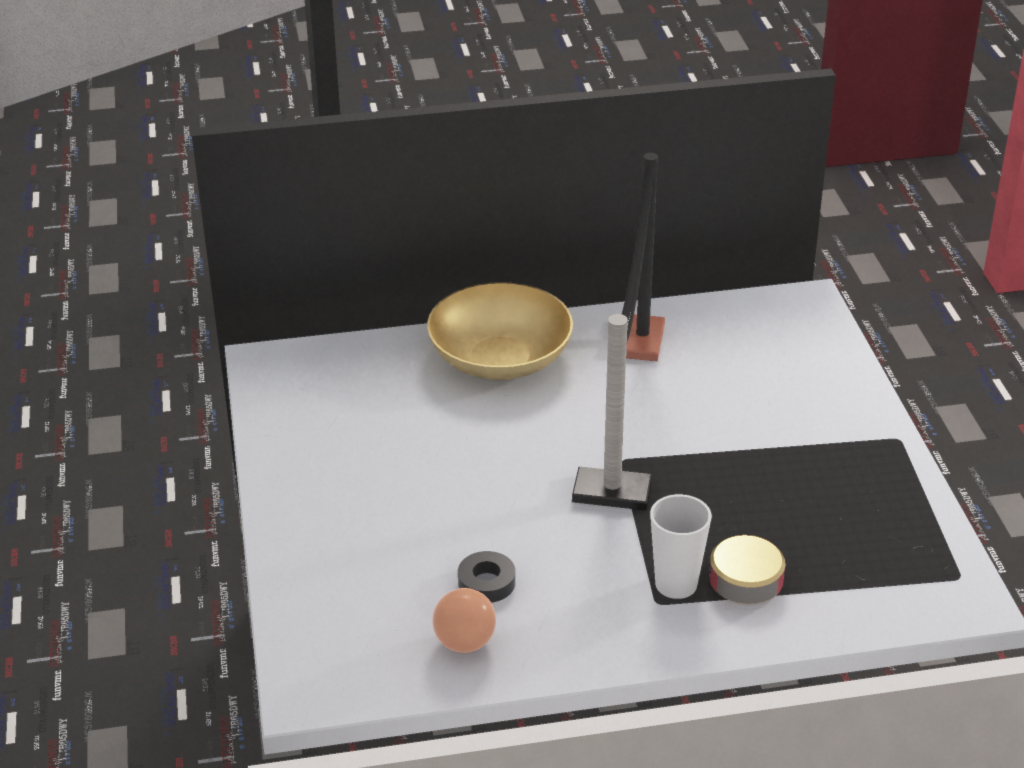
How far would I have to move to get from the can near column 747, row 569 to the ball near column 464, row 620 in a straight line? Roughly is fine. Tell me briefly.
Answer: It comes to 0.3 m.
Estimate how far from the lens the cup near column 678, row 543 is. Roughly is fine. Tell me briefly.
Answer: That's 2.0 m.
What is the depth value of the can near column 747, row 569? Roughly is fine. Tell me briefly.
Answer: I'd say 2.1 m.
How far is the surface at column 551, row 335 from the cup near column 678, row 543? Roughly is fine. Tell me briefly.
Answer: Roughly 0.5 m.
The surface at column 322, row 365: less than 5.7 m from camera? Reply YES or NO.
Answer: YES.
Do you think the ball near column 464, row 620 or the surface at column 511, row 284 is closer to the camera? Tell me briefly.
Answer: That would be the ball near column 464, row 620.
